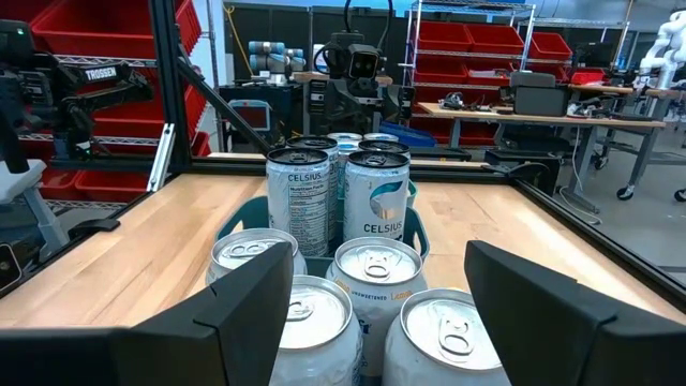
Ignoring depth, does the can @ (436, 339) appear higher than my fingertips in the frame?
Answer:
No.
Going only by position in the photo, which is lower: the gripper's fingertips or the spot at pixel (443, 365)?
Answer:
The spot at pixel (443, 365).
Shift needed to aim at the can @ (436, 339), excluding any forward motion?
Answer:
Right by 3.1 cm / down by 6.0 cm.
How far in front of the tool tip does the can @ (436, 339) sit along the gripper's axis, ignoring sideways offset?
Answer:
2.8 cm.
